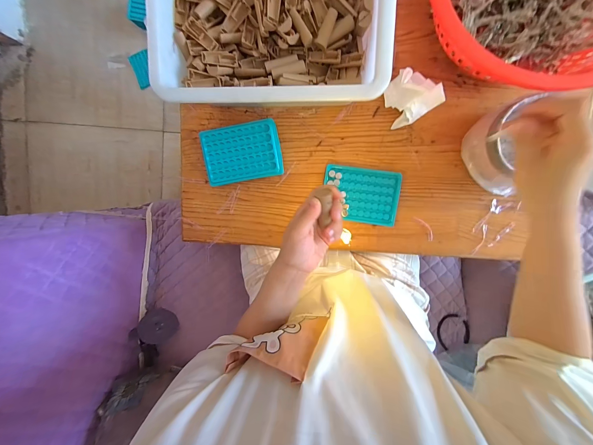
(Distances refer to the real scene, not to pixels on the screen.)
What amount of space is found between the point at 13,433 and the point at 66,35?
1.360 metres

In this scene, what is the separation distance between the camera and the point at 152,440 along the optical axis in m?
0.216

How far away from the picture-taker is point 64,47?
102.4 cm

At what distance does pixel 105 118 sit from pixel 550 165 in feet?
4.449

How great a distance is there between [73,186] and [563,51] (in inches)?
58.34

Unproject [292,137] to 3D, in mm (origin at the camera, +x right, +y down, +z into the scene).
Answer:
(-7, -155, 466)

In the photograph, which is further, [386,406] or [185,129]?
[185,129]

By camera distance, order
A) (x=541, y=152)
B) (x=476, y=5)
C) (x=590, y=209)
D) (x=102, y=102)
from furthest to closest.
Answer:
(x=102, y=102)
(x=590, y=209)
(x=476, y=5)
(x=541, y=152)

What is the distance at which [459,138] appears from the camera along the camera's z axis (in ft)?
1.425

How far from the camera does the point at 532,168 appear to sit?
9.90 inches

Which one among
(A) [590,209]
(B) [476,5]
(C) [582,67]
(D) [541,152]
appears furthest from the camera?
(A) [590,209]

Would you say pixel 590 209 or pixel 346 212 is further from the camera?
pixel 590 209

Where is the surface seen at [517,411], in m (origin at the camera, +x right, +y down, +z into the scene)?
(0.227, 0.193, 0.262)

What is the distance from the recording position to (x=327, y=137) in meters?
0.459

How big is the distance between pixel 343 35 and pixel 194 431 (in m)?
0.510

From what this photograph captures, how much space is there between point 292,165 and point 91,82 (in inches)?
43.06

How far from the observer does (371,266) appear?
0.491 metres

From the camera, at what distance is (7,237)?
355mm

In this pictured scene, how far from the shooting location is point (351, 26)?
0.374 m

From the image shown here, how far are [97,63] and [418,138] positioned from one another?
4.208 ft

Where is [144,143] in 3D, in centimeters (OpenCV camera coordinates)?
(-62.6, -32.8, 105.6)

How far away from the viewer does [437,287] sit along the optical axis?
0.577 m

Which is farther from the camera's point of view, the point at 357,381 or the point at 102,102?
the point at 102,102
